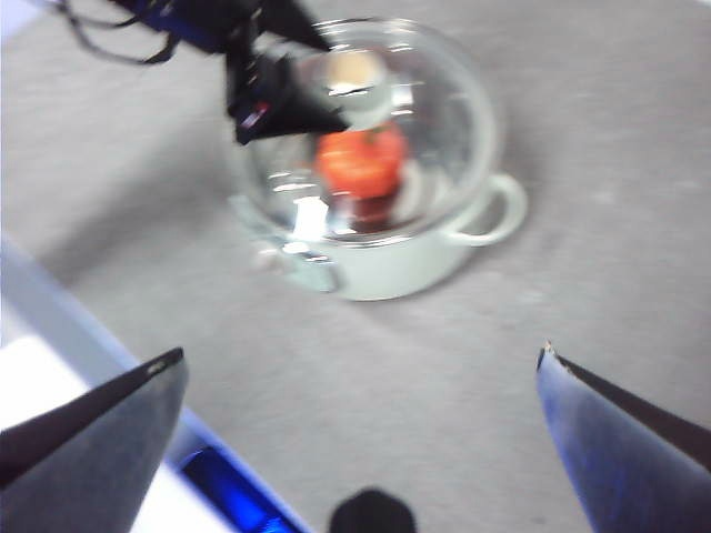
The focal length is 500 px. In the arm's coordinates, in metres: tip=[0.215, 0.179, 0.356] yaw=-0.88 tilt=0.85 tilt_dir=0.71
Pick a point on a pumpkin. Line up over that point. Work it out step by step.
Pumpkin: at (362, 162)
Spot straight below the gripper: (371, 476)
Gap right in the image ≈ -0.008 m
Gap up in the image ≈ 0.253 m
Image right, in the arm's axes = (cos(yaw), sin(yaw)) = (cos(-0.88), sin(-0.88)) = (0.637, -0.771)
Image up, in the arm's axes = (-sin(yaw), cos(yaw)) = (0.771, 0.637)
Move = gap right × image right + gap up × image up = -0.008 × (0.637, -0.771) + 0.253 × (0.771, 0.637) = (0.190, 0.167) m
Goal = tip + move = (0.215, 0.179) + (0.190, 0.167) = (0.405, 0.346) m
Distance to move = √(0.190² + 0.167²) = 0.253 m
Already lined up (within 0.02 m)? 0.253 ≥ 0.02, so no
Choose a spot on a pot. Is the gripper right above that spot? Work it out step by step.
Pot: at (389, 272)
Spot straight below the gripper: (371, 476)
Gap right in the image ≈ 0.016 m
Gap up in the image ≈ 0.151 m
Image right, in the arm's axes = (cos(yaw), sin(yaw)) = (cos(-0.88), sin(-0.88)) = (0.637, -0.771)
Image up, in the arm's axes = (-sin(yaw), cos(yaw)) = (0.771, 0.637)
Move = gap right × image right + gap up × image up = 0.016 × (0.637, -0.771) + 0.151 × (0.771, 0.637) = (0.127, 0.084) m
Goal = tip + move = (0.215, 0.179) + (0.127, 0.084) = (0.342, 0.263) m
Distance to move = √(0.127² + 0.084²) = 0.152 m
Lined up (within 0.02 m)? 0.152 ≥ 0.02, so no
